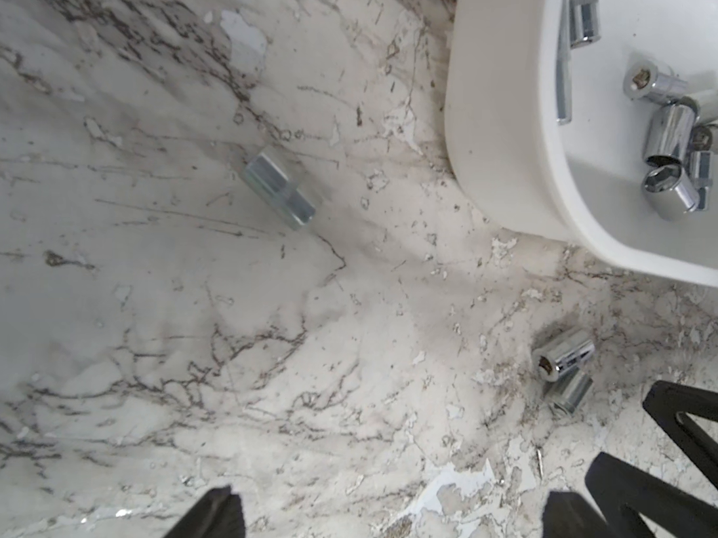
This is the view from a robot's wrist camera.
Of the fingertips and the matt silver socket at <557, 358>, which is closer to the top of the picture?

the matt silver socket at <557, 358>

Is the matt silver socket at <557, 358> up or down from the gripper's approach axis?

down

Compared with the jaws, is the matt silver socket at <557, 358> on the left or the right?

right

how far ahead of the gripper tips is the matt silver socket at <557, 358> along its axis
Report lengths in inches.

3.8 in

